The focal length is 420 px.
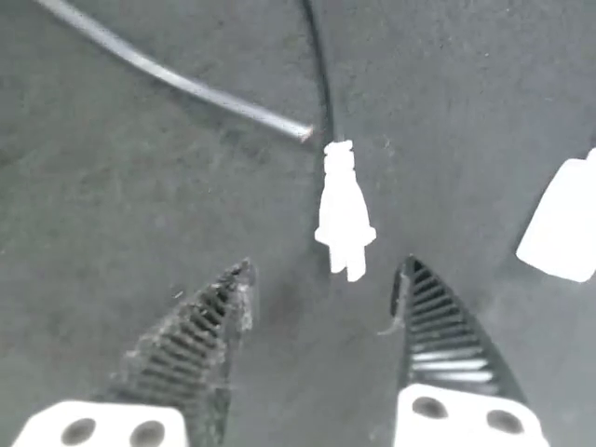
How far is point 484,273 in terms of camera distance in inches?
8.45

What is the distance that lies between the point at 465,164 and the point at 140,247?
14.2 cm

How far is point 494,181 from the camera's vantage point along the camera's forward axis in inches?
7.65

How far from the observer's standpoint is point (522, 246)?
0.212 metres

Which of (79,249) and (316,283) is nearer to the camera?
(79,249)

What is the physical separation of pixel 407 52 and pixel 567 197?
4.44 inches

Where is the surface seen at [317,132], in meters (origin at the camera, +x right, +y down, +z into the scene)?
(0.010, -0.033, 0.166)

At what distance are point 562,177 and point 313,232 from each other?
0.406 ft

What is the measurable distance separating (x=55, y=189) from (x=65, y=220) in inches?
0.47

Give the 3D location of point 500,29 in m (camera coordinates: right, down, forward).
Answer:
(0.082, -0.075, 0.168)

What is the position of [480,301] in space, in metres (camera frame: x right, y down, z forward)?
(0.098, 0.044, 0.222)

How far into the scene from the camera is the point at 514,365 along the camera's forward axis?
247 mm

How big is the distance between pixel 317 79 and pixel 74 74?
8.3 centimetres

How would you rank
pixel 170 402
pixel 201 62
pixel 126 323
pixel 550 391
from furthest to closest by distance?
1. pixel 550 391
2. pixel 126 323
3. pixel 201 62
4. pixel 170 402

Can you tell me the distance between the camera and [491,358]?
0.285 ft

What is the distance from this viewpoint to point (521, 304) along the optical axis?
0.229m

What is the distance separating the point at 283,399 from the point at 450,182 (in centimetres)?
13.3

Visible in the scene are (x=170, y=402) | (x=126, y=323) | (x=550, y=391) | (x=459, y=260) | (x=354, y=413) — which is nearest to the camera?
(x=170, y=402)

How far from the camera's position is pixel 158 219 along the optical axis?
164mm

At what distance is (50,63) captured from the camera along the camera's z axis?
0.136 meters

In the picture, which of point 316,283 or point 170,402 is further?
point 316,283

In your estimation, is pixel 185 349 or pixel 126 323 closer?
pixel 185 349

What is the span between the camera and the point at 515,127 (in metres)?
0.186
